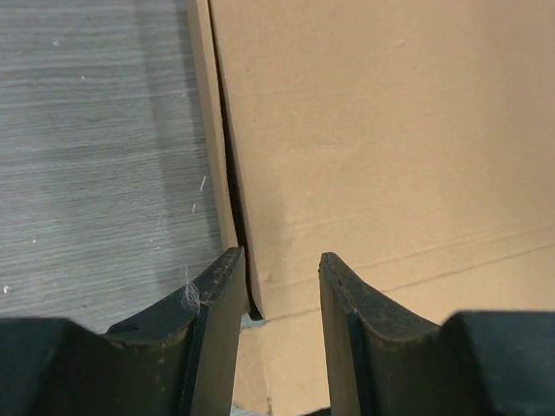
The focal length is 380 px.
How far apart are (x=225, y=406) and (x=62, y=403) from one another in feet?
0.264

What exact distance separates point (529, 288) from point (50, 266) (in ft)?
1.045

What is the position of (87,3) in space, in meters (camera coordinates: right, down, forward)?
(-0.109, -0.118, 0.219)

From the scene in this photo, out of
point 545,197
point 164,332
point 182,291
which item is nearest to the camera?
point 164,332

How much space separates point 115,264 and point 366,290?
7.77 inches

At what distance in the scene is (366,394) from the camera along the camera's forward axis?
0.065 meters

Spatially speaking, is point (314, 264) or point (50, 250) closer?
point (314, 264)

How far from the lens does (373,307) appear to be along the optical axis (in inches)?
3.46

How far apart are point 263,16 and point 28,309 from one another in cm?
22.4

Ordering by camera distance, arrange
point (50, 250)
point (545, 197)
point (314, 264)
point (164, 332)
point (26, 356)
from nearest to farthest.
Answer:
point (26, 356) < point (164, 332) < point (314, 264) < point (50, 250) < point (545, 197)

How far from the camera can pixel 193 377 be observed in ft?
0.237

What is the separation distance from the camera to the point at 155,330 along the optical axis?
2.82 inches

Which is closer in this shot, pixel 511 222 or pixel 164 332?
pixel 164 332

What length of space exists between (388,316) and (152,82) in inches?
8.30

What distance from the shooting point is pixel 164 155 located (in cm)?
24.6

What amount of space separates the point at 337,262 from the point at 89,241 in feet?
0.593

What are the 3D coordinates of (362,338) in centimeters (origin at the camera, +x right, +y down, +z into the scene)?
(1.6, 2.4, 6.9)

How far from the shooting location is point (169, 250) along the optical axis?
0.257 metres

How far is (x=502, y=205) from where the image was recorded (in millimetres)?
252

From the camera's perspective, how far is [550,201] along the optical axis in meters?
0.259

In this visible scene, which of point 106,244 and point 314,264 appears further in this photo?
point 106,244

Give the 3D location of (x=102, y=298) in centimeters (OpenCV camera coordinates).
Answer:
(-11.5, 5.9, 25.0)

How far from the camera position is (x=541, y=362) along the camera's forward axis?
3.2 cm
